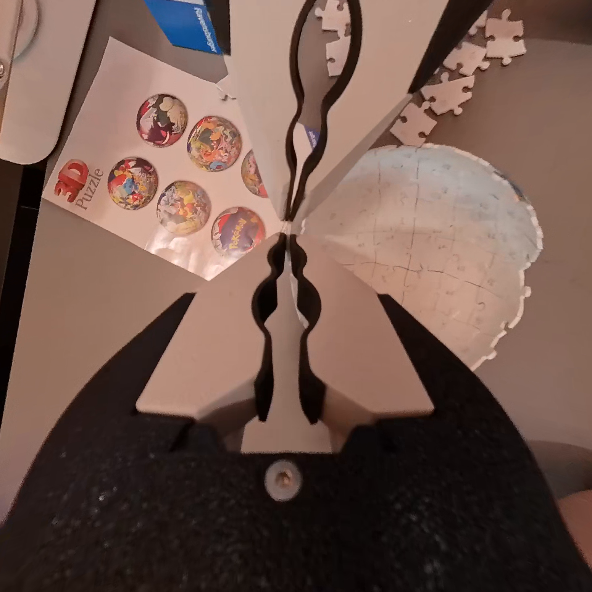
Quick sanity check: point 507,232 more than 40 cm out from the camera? No.
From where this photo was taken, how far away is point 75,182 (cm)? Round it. 25 cm.
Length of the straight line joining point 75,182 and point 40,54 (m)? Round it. 0.11 m.
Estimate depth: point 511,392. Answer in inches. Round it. 10 in.
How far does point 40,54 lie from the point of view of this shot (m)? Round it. 0.24 m.
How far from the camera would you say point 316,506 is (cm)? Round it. 5 cm.
